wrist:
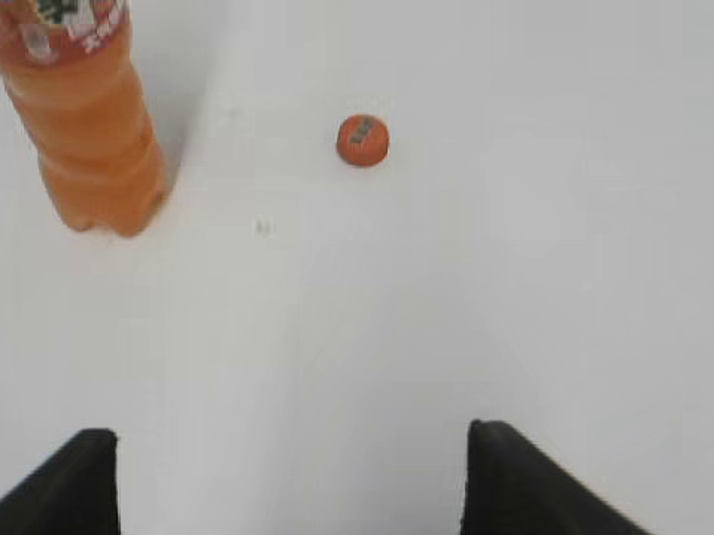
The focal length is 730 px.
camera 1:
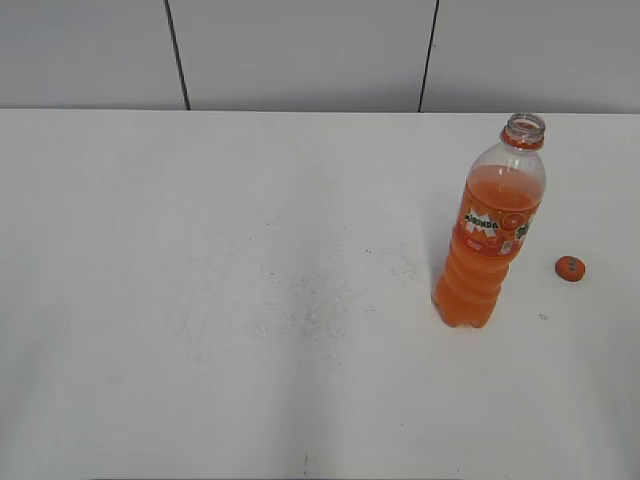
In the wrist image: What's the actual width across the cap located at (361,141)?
29 mm
